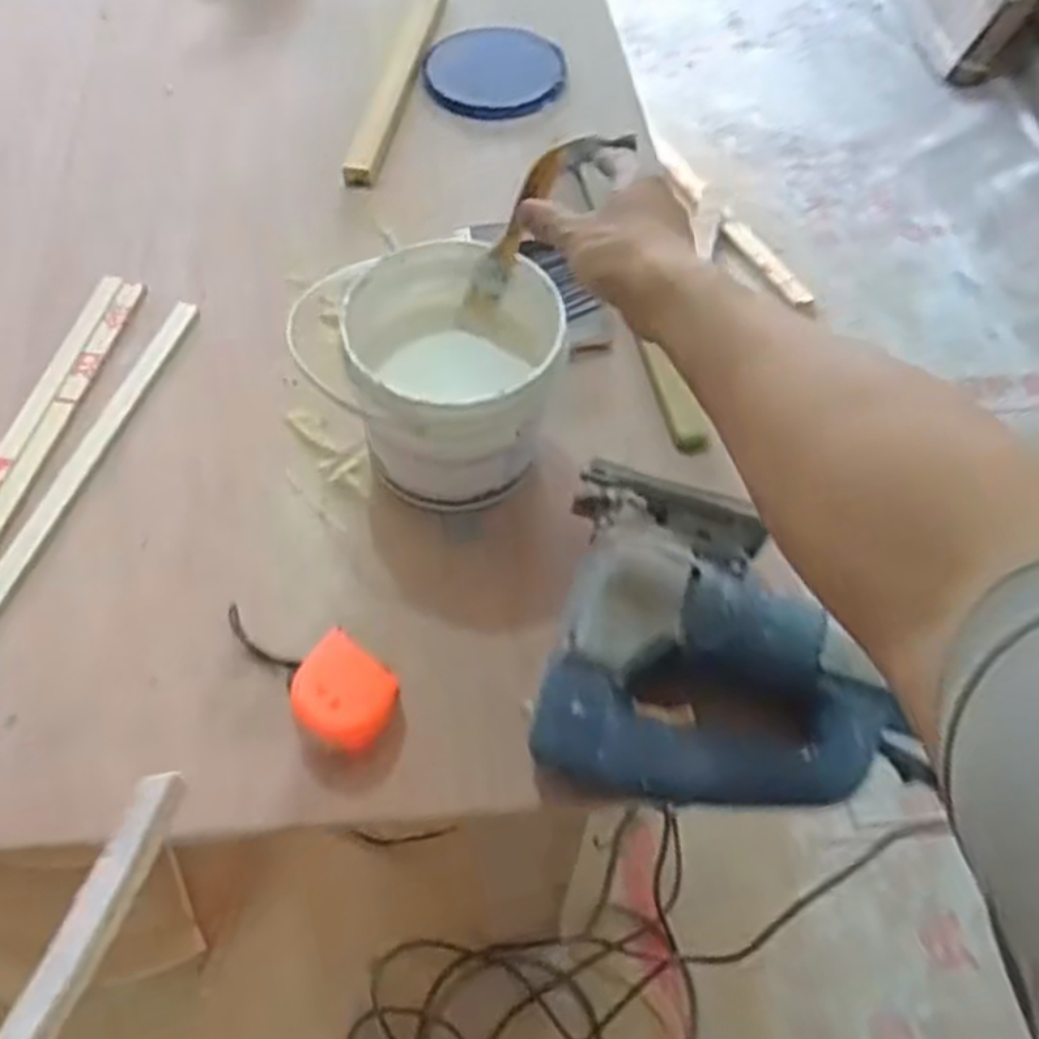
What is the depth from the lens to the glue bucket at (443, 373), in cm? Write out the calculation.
Edges: (285, 340), (567, 340)
True span across the line of sight ≈ 21.2 cm
Span in pixels = 567 - 285 = 282 px
Focal length ≈ 1010 px
Distance = focal length × true span / span in pixels = 1010 × 21.2 / 282 = 75.9 cm
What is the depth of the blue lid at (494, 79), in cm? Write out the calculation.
Edges: (421, 73), (566, 73)
True span across the line of sight ≈ 15.8 cm
Span in pixels = 566 - 421 = 145 px
Distance = focal length × true span / span in pixels = 1010 × 15.8 / 145 = 110.1 cm
